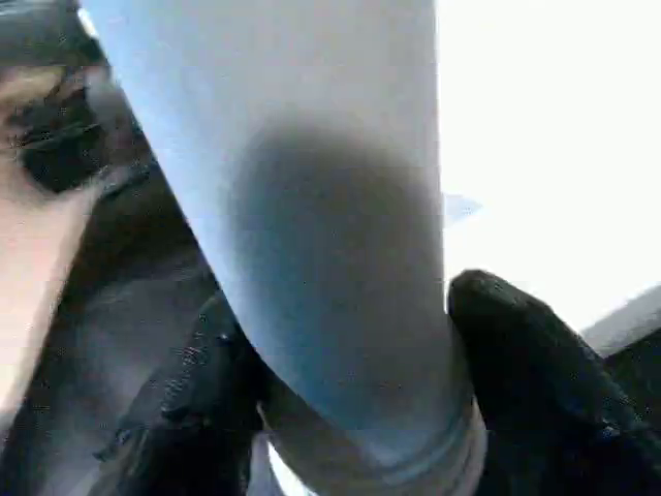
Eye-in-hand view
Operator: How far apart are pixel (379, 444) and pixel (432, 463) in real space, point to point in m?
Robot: 0.012
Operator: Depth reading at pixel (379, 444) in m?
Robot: 0.079
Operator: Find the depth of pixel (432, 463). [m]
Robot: 0.081
